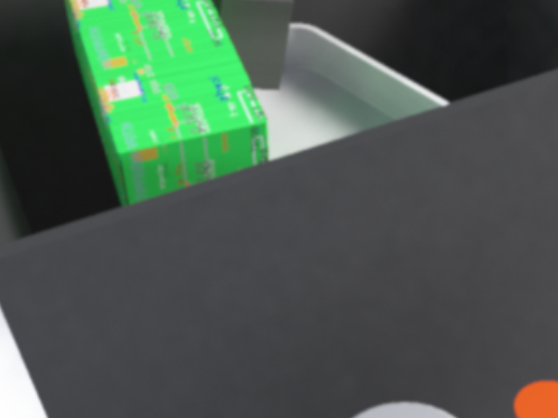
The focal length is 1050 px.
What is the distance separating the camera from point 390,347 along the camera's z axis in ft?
1.71

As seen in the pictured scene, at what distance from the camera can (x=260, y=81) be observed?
0.64 metres

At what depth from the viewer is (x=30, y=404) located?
26.13 inches

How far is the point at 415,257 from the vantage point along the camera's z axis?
494 mm

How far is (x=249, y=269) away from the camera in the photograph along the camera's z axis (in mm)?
464

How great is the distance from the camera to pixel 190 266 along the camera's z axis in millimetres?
452
